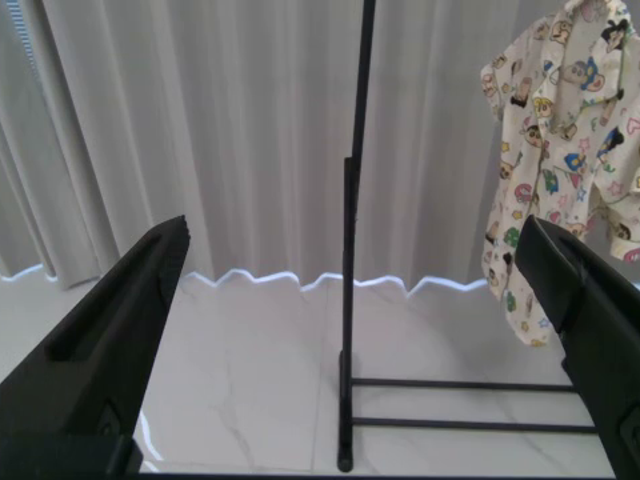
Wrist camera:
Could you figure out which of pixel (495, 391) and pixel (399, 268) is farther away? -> Pixel (399, 268) is deeper.
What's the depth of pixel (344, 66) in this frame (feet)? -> The depth is 4 feet.
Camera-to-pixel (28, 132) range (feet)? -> About 5 feet from the camera.
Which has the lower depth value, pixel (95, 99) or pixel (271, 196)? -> It looks like pixel (95, 99) is nearer.
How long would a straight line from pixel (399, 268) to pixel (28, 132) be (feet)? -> Straight line: 5 feet.
